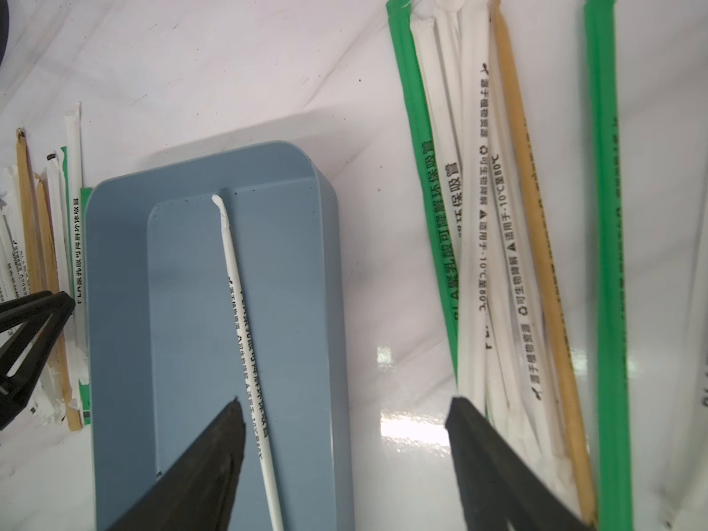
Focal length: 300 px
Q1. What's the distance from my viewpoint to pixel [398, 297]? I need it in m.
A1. about 0.173 m

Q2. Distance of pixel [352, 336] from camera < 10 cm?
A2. no

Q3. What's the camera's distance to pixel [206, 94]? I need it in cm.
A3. about 22.1 cm

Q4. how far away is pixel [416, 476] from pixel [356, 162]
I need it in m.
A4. about 0.173 m

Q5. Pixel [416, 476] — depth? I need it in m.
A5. about 0.170 m

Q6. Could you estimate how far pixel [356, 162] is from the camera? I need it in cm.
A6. about 18.0 cm

